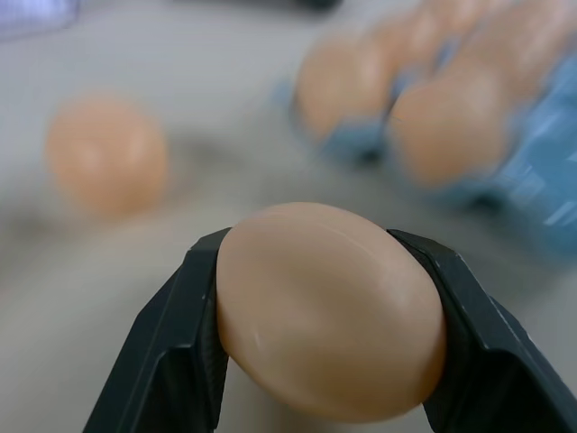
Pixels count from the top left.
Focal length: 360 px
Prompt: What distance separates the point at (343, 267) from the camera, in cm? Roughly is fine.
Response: 6 cm.

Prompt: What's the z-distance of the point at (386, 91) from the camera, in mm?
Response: Close to 144 mm.

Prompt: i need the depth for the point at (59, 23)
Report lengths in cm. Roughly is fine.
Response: 29 cm from the camera.

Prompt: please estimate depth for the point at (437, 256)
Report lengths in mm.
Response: I'd say 74 mm.

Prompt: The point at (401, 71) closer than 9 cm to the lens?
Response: No

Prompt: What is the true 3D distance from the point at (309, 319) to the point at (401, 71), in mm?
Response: ~130 mm

